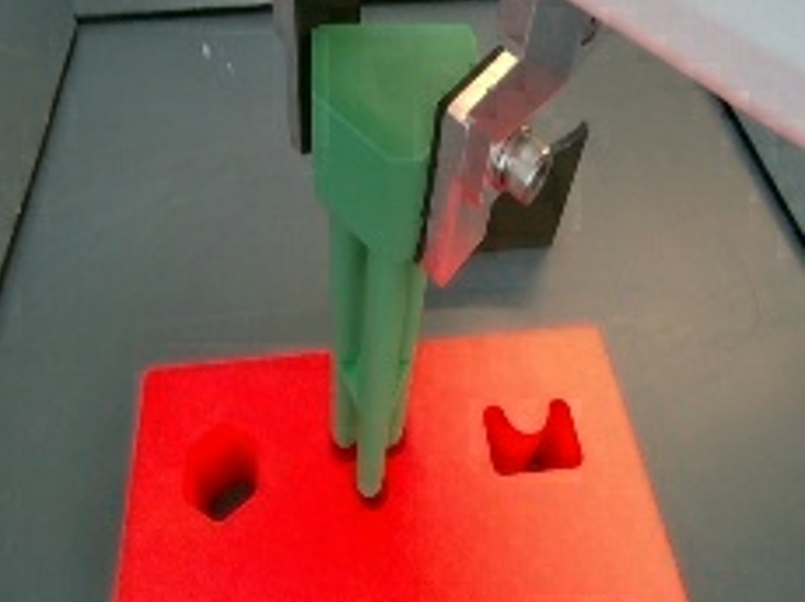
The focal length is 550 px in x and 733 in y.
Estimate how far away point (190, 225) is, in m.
0.376
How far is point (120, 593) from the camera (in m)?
0.218
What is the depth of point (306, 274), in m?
0.356
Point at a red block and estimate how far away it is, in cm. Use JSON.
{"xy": [516, 554], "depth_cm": 22.5}
